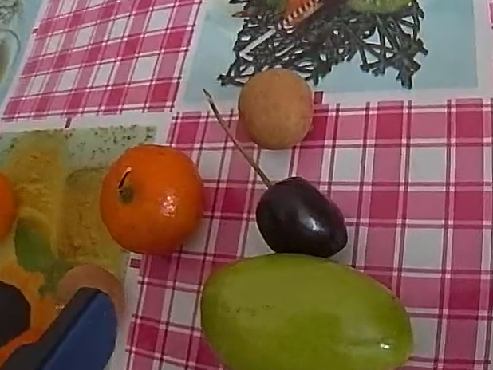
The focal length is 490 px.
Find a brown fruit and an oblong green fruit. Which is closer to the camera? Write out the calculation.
Brown fruit: at (278, 103), depth ≈ 15.4 cm
Oblong green fruit: at (286, 319), depth ≈ 11.3 cm
Comparison: 11.3 < 15.4
Answer: oblong green fruit
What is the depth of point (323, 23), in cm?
18.7
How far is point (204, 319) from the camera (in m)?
0.12
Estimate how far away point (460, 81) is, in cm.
15.8
